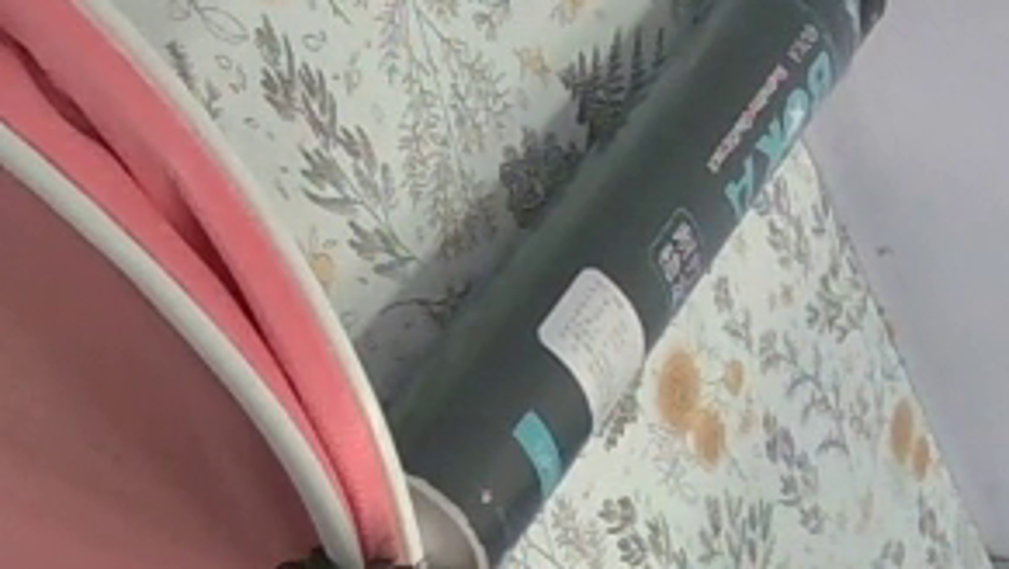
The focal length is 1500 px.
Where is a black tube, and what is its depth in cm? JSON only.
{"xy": [518, 386], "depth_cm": 49.9}
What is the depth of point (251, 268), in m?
0.136
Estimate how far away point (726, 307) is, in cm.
73.5
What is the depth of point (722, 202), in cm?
58.6
